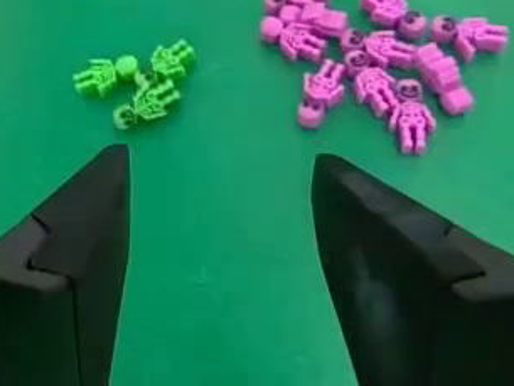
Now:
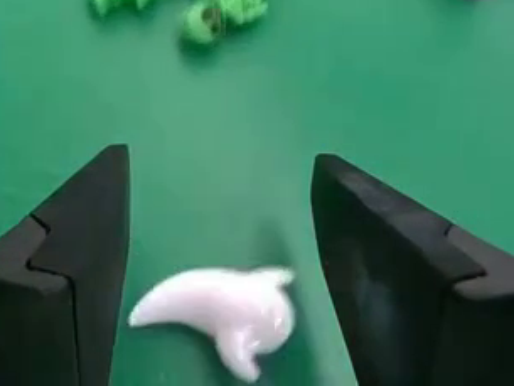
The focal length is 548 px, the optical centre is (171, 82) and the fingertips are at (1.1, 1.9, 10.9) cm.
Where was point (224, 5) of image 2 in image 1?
[136, 109]
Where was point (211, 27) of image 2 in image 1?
[125, 121]
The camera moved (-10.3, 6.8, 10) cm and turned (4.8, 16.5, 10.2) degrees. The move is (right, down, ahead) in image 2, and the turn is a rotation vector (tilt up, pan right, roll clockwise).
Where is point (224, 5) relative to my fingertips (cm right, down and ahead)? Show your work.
Match in image 1: (136, 109)
Lens distortion: small
Without the rotation = (136, 109) rotated by (-4.8, -16.5, -10.2) degrees = (-20, 179)
Shift in x = -20 − 224 = -244 px
Pixels from centre = -20 − 171 = -191 px
Depth = (focal length × move right − pixels from centre × move ahead) / shift = (548 × (-10.3) − (-191) × 10) / (-244) = (-5644.4 − (-1910)) / (-244) = -3734.4 / (-244) = 15.3 cm
Right of the camera = (x − centre x) × depth / focal length = (224 − 171) × 15.3 / 548 = 1.5 cm
Down from the camera = (y − centre y) × depth / focal length = (5 − 82) × 15.3 / 548 = -2.1 cm
From the fingertips = (right, down, depth) − fingertips = (1.5, -2.1, 15.3) − (1.1, 1.9, 10.9) = (0.4, -4.0, 4.4) cm
Between the fingers? no
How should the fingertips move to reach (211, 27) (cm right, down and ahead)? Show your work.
Match in image 1: (125, 121)
Lens distortion: small
Without the rotation = (125, 121) rotated by (-4.8, -16.5, -10.2) degrees = (-30, 195)
Shift in x = -30 − 211 = -241 px
Pixels from centre = -30 − 171 = -201 px
Depth = (focal length × move right − pixels from centre × move ahead) / shift = (548 × (-10.3) − (-201) × 10) / (-241) = (-5644.4 − (-2010)) / (-241) = -3634.4 / (-241) = 15.1 cm
Right of the camera = (x − centre x) × depth / focal length = (211 − 171) × 15.1 / 548 = 1.1 cm
Down from the camera = (y − centre y) × depth / focal length = (27 − 82) × 15.1 / 548 = -1.5 cm
From the fingertips = (right, down, depth) − fingertips = (1.1, -1.5, 15.1) − (1.1, 1.9, 10.9) = (0.0, -3.4, 4.2) cm
Between the fingers? no
